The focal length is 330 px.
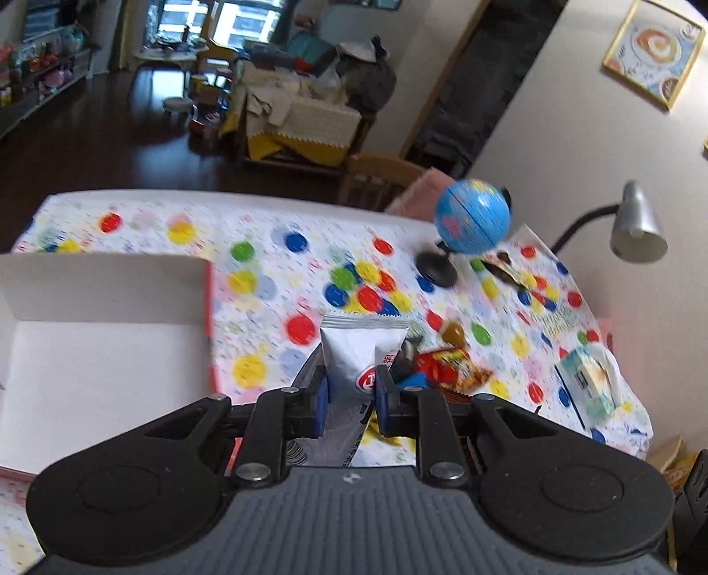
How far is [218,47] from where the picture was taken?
3072 millimetres

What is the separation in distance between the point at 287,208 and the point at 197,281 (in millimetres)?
316

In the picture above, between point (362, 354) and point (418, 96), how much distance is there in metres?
2.269

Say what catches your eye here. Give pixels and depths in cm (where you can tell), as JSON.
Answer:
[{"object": "red-orange packet", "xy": [452, 367], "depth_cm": 41.0}, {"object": "pale tissue pack", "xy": [589, 385], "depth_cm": 50.4}, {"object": "wooden chair", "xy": [380, 177], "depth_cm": 95.4}, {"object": "silver snack packet", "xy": [359, 352], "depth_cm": 13.3}, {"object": "black stand", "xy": [436, 270], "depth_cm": 62.9}, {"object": "grey desk lamp", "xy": [637, 225]}]

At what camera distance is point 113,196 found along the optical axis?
453 millimetres

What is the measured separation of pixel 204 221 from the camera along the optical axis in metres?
0.498

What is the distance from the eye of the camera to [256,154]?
186.3cm

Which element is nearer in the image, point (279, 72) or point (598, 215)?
point (598, 215)

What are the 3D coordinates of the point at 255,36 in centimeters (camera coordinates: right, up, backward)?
(-130.7, 353.0, -336.5)

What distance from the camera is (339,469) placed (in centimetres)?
6.0

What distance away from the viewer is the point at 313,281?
1.643ft

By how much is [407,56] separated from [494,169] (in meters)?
1.138

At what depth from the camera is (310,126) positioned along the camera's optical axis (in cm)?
178.9

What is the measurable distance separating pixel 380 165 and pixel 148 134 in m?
2.109

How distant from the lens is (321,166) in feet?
6.852

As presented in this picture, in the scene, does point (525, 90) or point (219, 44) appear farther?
point (219, 44)

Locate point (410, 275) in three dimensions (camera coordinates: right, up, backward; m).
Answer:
(0.110, 0.036, -0.605)
